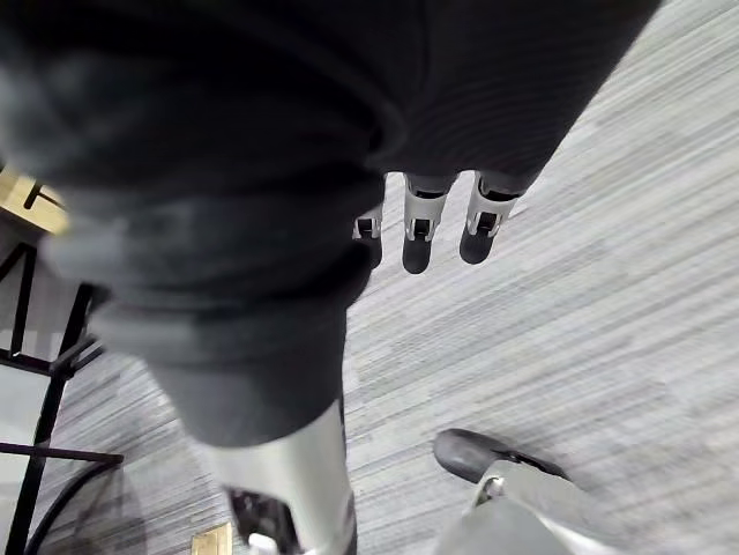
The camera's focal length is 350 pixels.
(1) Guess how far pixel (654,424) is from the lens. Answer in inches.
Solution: 19.2 inches.
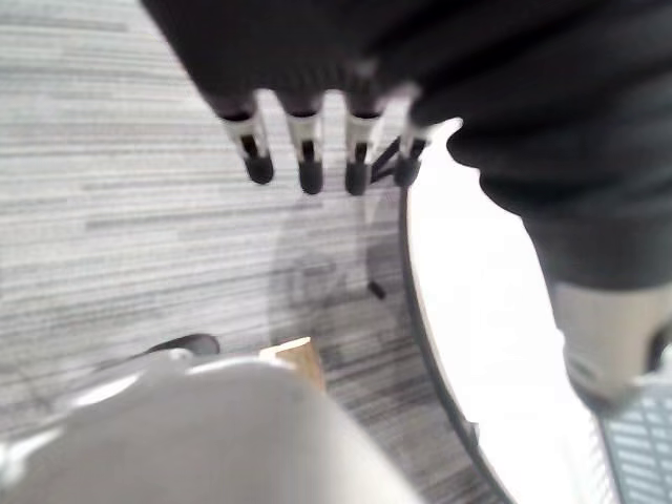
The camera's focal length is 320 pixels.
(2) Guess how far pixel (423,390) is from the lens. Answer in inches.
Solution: 26.1 inches.
